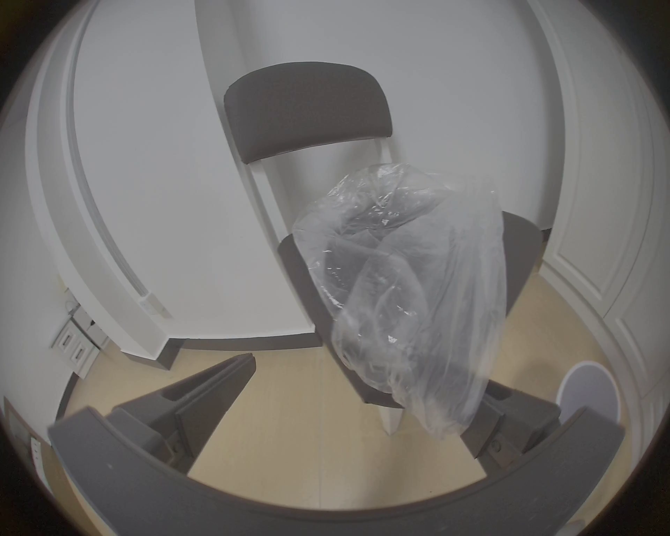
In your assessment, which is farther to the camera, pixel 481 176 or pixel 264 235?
pixel 481 176

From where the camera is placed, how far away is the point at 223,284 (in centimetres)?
47.6

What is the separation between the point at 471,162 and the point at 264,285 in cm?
84.2

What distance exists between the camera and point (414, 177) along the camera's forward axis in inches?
10.75

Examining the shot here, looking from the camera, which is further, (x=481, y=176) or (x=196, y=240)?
(x=481, y=176)

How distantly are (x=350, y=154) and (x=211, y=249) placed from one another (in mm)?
507

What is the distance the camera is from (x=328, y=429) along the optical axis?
1.297 ft

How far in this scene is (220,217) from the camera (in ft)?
1.191

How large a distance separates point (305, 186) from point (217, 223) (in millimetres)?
333

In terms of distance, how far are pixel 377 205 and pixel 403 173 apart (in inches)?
3.19

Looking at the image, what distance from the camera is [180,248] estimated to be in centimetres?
40.8

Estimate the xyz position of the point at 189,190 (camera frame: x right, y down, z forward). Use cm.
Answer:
(-32.9, -17.6, 32.1)

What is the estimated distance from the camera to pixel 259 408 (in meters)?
0.475

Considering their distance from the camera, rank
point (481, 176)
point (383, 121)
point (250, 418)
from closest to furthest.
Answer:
point (383, 121), point (250, 418), point (481, 176)

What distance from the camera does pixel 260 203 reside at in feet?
1.209

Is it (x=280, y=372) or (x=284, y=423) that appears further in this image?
(x=280, y=372)

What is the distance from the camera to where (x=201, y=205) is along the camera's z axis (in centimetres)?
34.3

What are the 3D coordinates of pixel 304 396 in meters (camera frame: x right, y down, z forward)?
(-0.094, 0.404, 0.491)

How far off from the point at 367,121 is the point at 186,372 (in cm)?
117.6

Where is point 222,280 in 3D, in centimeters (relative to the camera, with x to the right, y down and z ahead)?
(-32.2, 3.7, 46.9)

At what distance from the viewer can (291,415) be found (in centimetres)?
44.4

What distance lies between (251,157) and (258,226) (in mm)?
146

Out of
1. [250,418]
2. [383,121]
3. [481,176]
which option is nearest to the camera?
[383,121]
